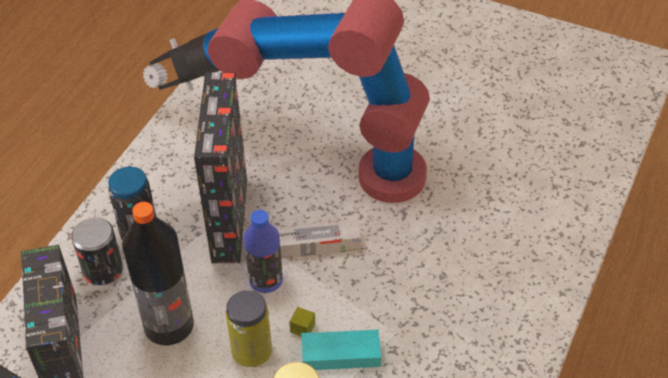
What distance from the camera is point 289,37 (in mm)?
1885

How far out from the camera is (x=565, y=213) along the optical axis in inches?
80.17

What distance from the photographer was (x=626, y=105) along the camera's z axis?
2226mm

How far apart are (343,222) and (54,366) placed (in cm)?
57.3

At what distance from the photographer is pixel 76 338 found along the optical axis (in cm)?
181.6

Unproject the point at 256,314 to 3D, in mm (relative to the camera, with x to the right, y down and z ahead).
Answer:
(-125, 202, 1731)

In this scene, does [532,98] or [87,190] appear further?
[87,190]

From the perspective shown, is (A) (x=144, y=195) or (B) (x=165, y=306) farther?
(A) (x=144, y=195)

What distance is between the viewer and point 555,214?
203.5 centimetres

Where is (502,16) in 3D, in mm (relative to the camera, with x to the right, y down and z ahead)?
(378, -388, 2419)

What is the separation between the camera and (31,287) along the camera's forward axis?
175.1cm

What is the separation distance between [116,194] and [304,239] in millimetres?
343

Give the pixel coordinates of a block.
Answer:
[302,321]

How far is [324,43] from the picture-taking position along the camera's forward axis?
1.85 meters

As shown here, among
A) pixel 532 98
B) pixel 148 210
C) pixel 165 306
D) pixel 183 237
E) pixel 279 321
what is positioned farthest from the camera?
pixel 532 98

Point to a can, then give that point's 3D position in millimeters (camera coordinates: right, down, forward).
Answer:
(97,251), at (-410, 108, 1865)

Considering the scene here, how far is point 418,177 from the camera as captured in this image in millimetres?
2055

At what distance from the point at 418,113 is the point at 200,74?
425mm

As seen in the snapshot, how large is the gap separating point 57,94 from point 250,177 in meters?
1.42
